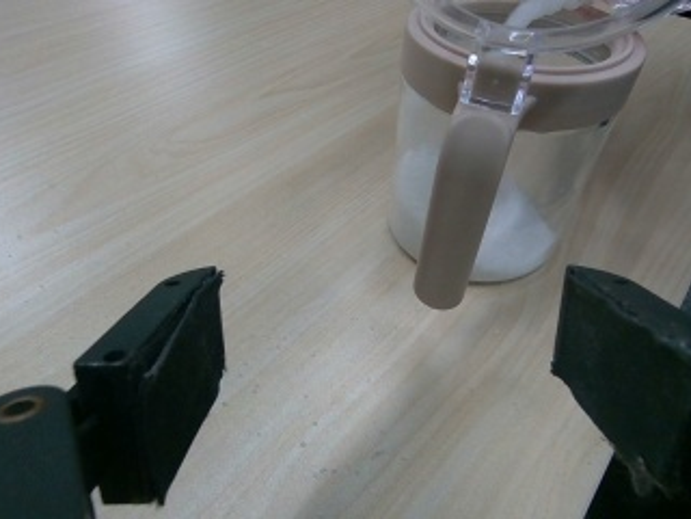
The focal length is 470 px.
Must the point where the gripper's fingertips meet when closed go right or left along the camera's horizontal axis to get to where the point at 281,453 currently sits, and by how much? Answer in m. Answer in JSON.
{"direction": "left", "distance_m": 0.032}

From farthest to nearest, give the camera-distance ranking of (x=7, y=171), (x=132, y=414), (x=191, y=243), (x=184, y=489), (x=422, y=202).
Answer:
(x=7, y=171), (x=191, y=243), (x=422, y=202), (x=184, y=489), (x=132, y=414)

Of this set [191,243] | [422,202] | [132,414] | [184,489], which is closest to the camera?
[132,414]

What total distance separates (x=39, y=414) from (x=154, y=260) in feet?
0.503

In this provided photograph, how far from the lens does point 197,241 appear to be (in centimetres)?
21.6

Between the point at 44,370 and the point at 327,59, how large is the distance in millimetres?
280

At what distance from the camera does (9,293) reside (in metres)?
0.193

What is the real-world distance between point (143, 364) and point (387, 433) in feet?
0.355

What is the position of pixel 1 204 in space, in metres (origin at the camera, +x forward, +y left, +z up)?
(0.229, 0.167, 0.027)

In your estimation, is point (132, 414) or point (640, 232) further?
point (640, 232)

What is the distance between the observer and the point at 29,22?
380 millimetres

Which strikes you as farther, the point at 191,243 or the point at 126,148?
the point at 126,148

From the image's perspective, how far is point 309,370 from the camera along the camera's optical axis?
173mm

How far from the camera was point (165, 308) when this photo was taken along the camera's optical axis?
0.079 m

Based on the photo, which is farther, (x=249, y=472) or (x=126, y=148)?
(x=126, y=148)

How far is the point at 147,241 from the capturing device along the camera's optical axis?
215mm

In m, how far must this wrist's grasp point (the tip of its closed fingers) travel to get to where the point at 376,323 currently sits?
0.077

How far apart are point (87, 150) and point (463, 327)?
22.3 centimetres

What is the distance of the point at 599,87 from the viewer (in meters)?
0.134

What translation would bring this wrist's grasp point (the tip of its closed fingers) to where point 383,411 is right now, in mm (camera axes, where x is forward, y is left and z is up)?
(49, -1, -45)

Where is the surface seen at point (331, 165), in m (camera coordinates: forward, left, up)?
(0.259, 0.008, 0.052)

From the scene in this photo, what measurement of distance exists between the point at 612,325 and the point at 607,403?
14 mm

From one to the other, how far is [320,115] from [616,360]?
0.249 meters

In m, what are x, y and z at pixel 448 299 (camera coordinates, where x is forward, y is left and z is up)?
(0.160, -0.035, -0.014)

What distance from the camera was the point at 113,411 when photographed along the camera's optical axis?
65mm

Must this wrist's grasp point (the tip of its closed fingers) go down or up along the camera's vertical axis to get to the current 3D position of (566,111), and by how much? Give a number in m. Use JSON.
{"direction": "up", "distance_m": 0.051}

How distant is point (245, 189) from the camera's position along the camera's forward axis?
243 millimetres
